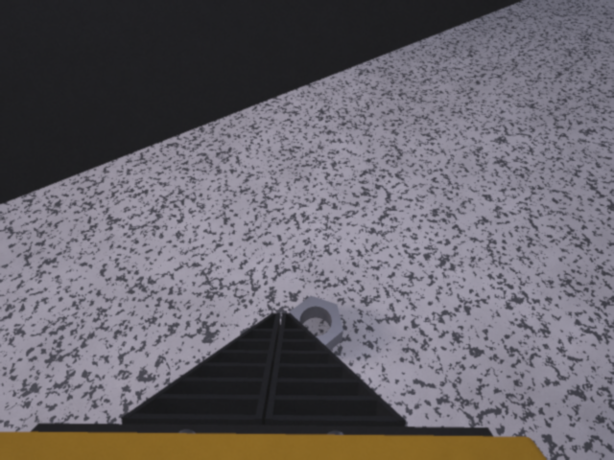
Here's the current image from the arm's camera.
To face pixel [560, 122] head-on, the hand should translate 11 in to the right and 4 in up.
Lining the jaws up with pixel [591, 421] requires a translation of 7 in to the right and 3 in down.
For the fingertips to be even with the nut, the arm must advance 4 in.
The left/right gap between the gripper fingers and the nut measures 1 in to the right.
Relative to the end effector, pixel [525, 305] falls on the right.
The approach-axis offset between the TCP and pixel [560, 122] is 11 in.
